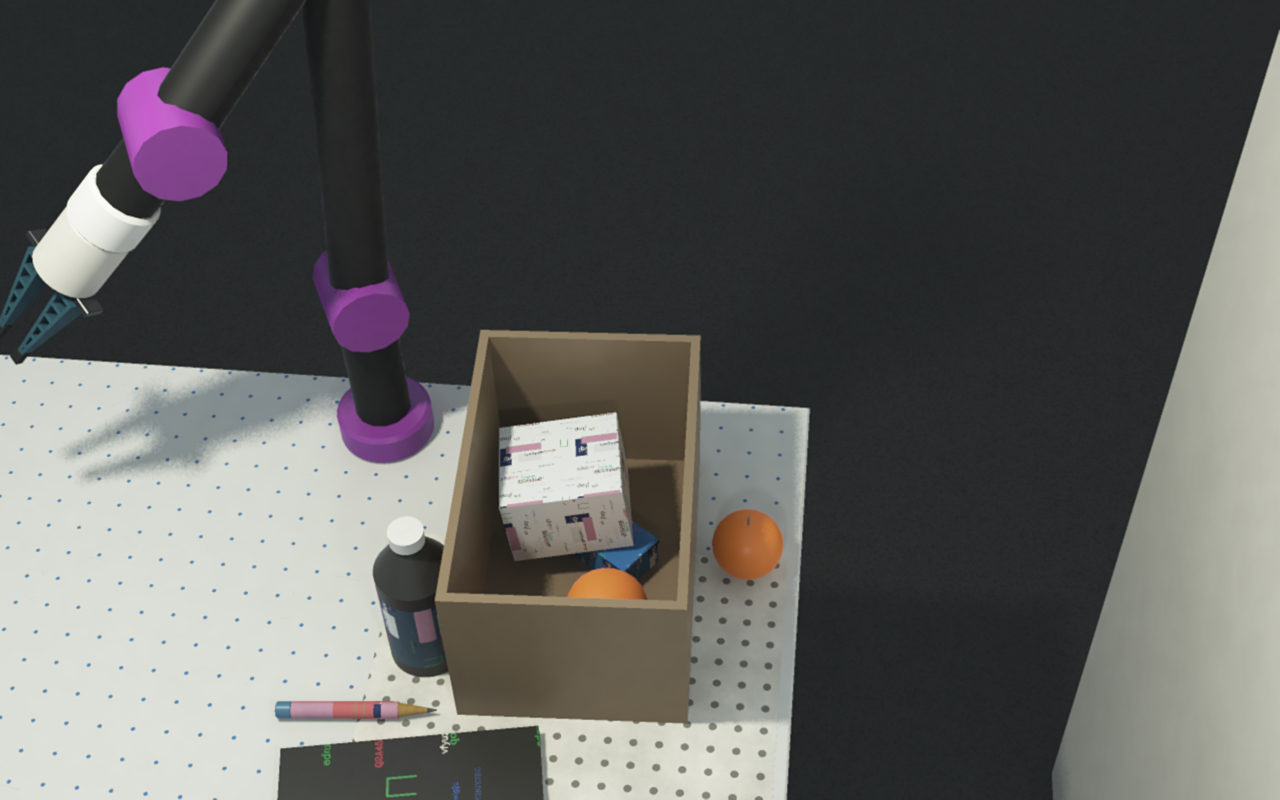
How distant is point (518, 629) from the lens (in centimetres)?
137.6

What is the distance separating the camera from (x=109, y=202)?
133.2 centimetres

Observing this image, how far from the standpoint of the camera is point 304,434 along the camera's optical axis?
170.0 cm

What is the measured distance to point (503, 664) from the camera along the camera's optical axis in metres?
1.416

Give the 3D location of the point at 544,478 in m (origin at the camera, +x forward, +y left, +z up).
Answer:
(1.512, 0.085, -0.070)

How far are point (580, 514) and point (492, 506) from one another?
12.8cm

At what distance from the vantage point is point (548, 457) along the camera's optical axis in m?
1.529

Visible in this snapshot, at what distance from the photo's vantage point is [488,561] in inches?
62.42

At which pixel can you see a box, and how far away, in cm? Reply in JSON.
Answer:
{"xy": [564, 487], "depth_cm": 150.2}

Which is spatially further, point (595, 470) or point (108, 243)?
point (595, 470)

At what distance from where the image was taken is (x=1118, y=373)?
265.4 centimetres

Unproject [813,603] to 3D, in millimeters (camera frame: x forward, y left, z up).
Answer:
(2379, -242, -284)

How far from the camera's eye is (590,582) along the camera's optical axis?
57.99 inches

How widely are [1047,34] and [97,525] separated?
2.218 meters

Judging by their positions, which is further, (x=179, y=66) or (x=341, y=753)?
(x=341, y=753)

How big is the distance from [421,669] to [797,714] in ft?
2.891

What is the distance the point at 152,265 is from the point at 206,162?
1.643 meters
